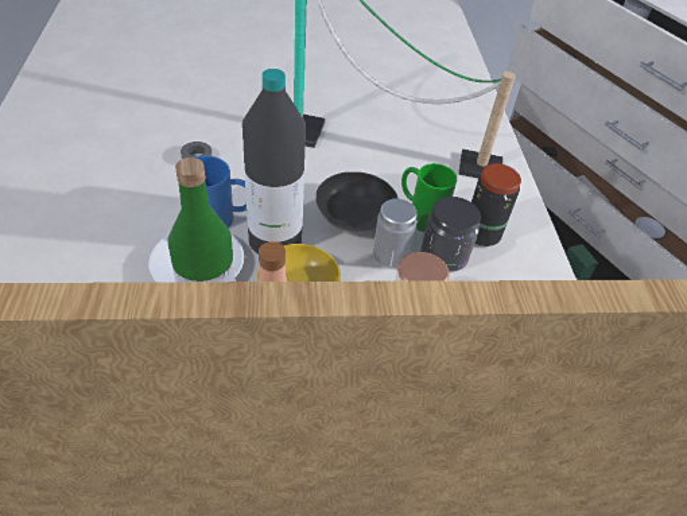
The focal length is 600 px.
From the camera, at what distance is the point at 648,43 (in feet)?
4.341

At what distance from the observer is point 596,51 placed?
1.447m

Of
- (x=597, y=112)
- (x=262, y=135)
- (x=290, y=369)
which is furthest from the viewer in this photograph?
(x=597, y=112)

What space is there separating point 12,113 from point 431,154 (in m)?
0.816

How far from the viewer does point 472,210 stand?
3.082 ft

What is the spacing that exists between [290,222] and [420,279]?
0.757 ft

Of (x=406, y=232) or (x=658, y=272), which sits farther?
(x=658, y=272)

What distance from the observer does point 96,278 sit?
926 millimetres

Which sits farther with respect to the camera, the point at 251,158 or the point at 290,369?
the point at 251,158

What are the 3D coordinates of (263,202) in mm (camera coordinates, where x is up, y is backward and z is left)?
(82, -888, 118)

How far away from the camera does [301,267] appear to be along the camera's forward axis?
3.160ft

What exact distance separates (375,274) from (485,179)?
0.232 m

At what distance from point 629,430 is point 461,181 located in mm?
804

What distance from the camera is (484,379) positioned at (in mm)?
321

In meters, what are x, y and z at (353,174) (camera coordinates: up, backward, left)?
(0.150, -1.071, -0.018)

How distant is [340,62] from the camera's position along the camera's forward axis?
4.585 feet

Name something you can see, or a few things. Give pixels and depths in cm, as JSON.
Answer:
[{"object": "mug", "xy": [427, 193], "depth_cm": 98.0}, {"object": "jar", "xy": [451, 231], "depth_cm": 91.4}]

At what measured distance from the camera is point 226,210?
3.236ft
